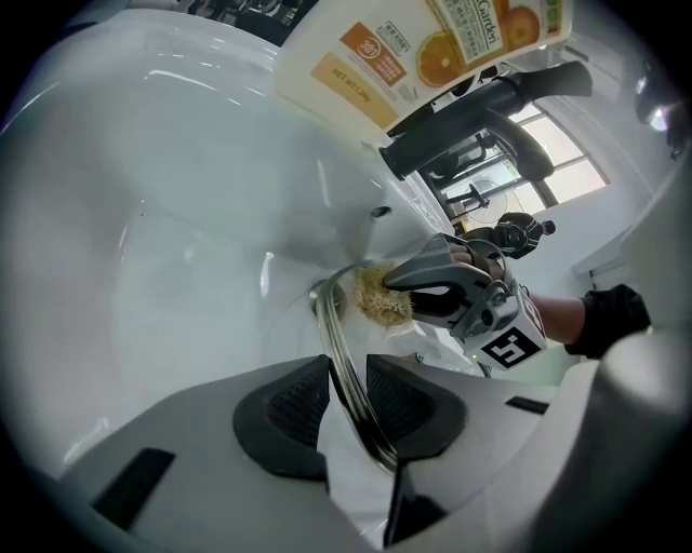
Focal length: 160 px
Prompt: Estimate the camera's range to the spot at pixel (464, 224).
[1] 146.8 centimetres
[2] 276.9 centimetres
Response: [2] 276.9 centimetres

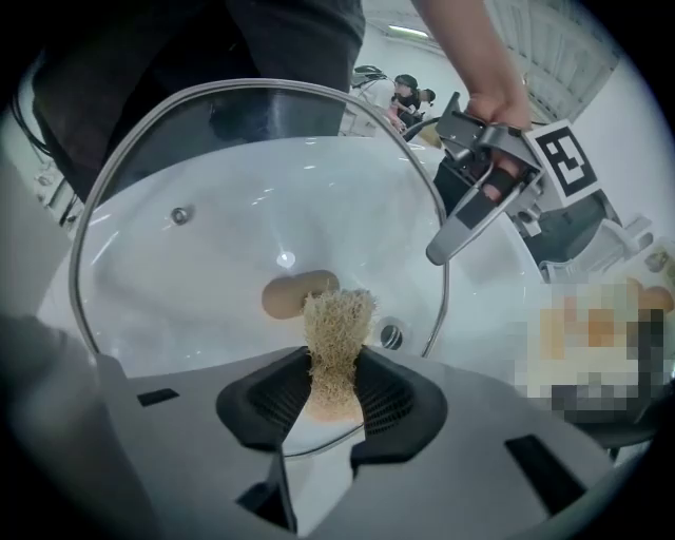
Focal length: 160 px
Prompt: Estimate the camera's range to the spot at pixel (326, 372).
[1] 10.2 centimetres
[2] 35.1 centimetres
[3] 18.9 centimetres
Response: [1] 10.2 centimetres

